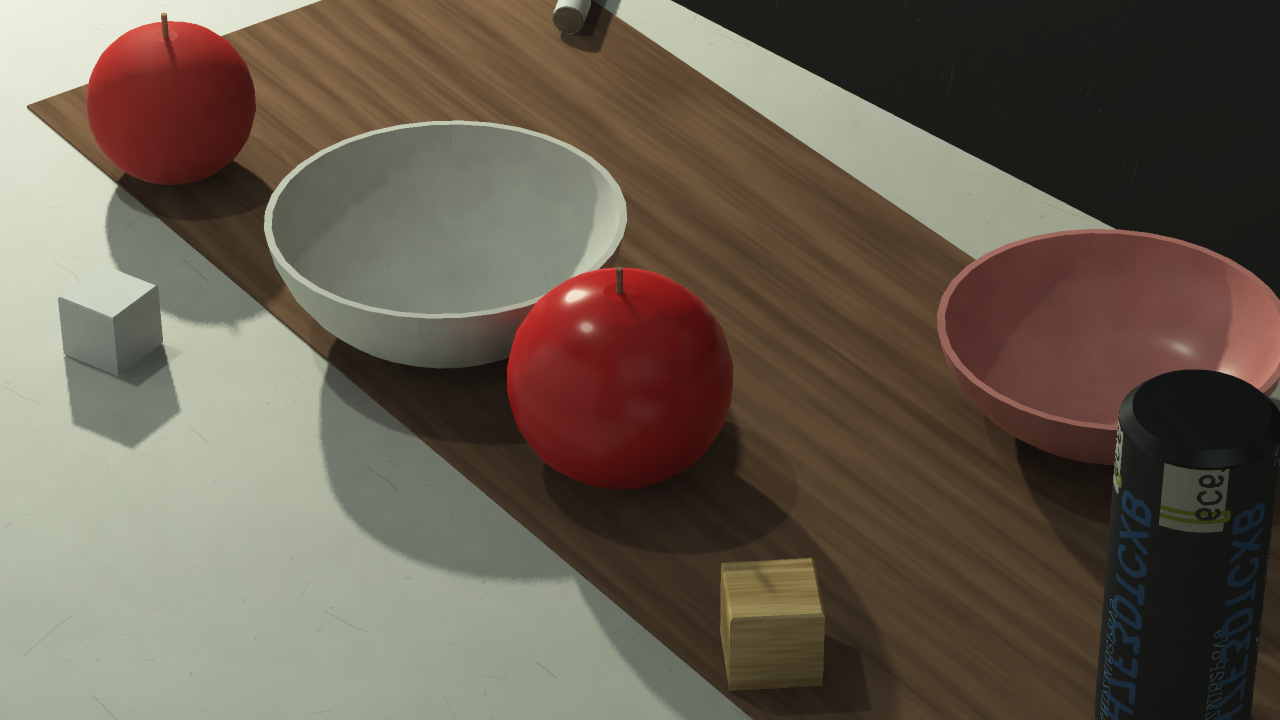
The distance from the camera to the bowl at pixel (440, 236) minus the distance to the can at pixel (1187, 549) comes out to 1.0 feet.
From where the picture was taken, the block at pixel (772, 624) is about 4.4 feet away.
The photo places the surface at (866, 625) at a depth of 4.6 feet.
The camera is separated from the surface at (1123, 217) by 6.9 feet.
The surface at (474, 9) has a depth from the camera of 5.8 feet.
